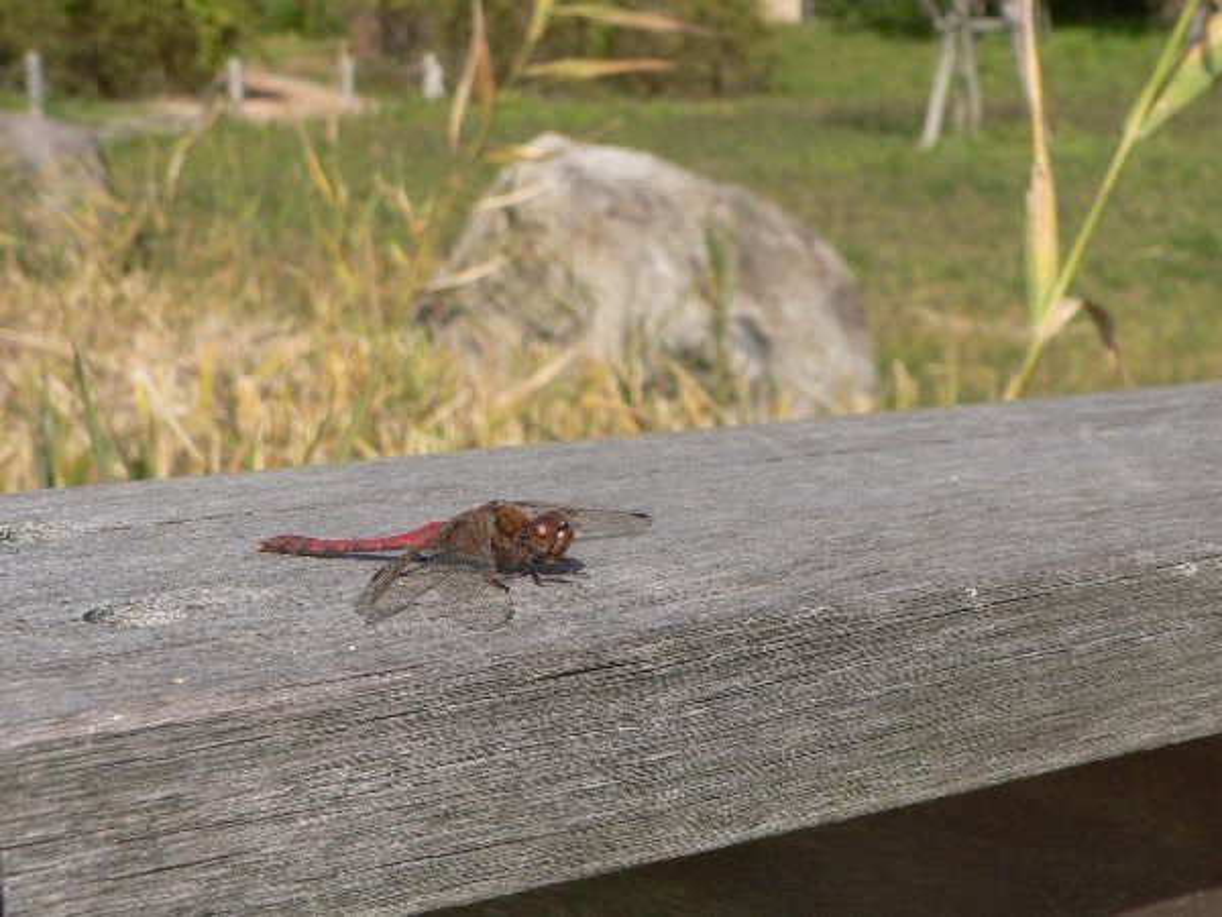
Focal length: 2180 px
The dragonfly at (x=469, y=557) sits 10 inches from the camera.
